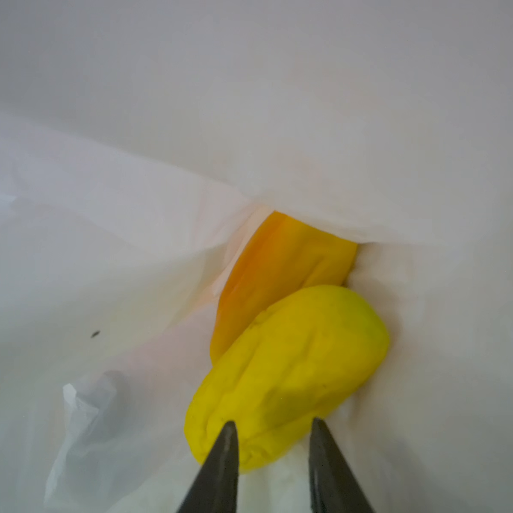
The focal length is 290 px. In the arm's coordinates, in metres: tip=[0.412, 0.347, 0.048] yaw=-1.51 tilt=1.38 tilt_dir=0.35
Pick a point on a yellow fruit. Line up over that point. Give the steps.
Yellow fruit: at (293, 369)
Spot straight below the gripper: (356, 453)
Offset right in the picture ~ 0.003 m
Offset up in the picture ~ 0.022 m
Picture right, in the arm's axes = (cos(yaw), sin(yaw)) = (cos(-1.51), sin(-1.51)) = (0.061, -0.998)
Picture up, in the arm's axes = (-sin(yaw), cos(yaw)) = (0.998, 0.061)
Move = offset right * picture right + offset up * picture up = 0.003 * (0.061, -0.998) + 0.022 * (0.998, 0.061) = (0.022, -0.002) m
Target = tip + move = (0.412, 0.347) + (0.022, -0.002) = (0.434, 0.345) m
Distance to move = sqrt(0.022**2 + (-0.002)**2) = 0.022 m
Lined up before the move (within 0.02 m)? 0.022 >= 0.02, so no
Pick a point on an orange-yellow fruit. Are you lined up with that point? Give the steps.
Orange-yellow fruit: at (284, 275)
Spot straight below the gripper: (356, 453)
Offset right in the picture ~ 0.005 m (as if seen from straight overhead; perspective puts the point's pixel left of the landing spot)
Offset up in the picture ~ 0.066 m
Picture right, in the arm's axes = (cos(yaw), sin(yaw)) = (cos(-1.51), sin(-1.51)) = (0.061, -0.998)
Picture up, in the arm's axes = (-sin(yaw), cos(yaw)) = (0.998, 0.061)
Move = offset right * picture right + offset up * picture up = 0.005 * (0.061, -0.998) + 0.066 * (0.998, 0.061) = (0.066, -0.001) m
Target = tip + move = (0.412, 0.347) + (0.066, -0.001) = (0.478, 0.346) m
Distance to move = sqrt(0.066**2 + (-0.001)**2) = 0.066 m
Lined up (within 0.02 m)? 0.066 >= 0.02, so no
